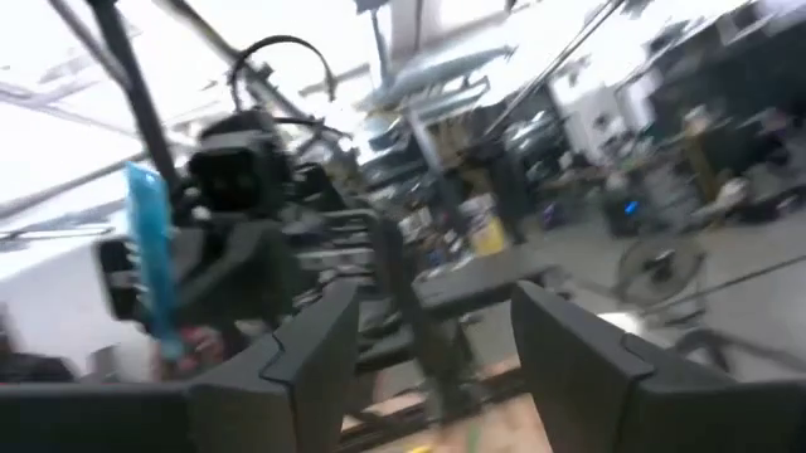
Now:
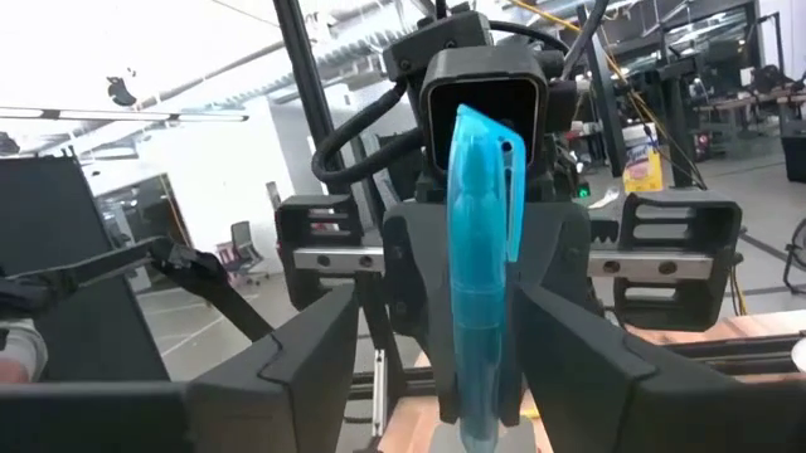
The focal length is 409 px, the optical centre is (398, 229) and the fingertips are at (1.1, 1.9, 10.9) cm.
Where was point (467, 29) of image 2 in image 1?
[246, 123]
